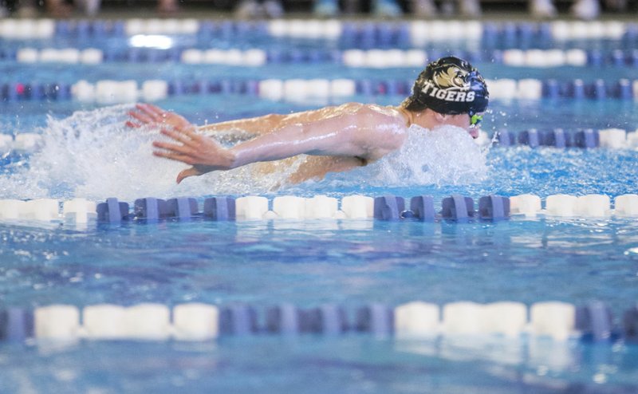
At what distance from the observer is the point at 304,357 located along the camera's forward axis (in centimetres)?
492

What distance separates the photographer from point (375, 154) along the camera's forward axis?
801 centimetres

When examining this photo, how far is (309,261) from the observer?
6.44m

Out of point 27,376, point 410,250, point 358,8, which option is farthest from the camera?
point 358,8

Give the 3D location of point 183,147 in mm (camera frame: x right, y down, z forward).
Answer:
(-431, -158, 6605)

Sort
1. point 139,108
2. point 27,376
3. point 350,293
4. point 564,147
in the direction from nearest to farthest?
point 27,376 < point 350,293 < point 139,108 < point 564,147

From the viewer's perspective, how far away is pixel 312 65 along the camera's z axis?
14375mm

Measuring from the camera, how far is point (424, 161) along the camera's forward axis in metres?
8.39

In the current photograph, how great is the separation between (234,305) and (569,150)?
5.29 m

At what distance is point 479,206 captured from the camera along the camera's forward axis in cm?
781

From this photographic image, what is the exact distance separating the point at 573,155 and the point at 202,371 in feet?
18.7

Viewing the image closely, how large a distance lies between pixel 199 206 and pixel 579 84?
5394 millimetres

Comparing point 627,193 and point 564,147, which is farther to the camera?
point 564,147

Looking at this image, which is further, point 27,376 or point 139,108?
point 139,108

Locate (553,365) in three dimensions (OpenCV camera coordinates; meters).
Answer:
(0.55, 0.39, 4.86)

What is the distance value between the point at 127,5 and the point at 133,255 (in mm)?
12587

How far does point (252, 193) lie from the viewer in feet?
27.1

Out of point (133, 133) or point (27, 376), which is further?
point (133, 133)

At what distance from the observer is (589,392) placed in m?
4.52

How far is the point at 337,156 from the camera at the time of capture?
8.25 meters

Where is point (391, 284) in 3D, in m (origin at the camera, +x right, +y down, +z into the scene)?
(0.21, 0.25, 5.93)

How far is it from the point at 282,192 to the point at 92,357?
11.4 ft

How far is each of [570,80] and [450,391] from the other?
943 cm
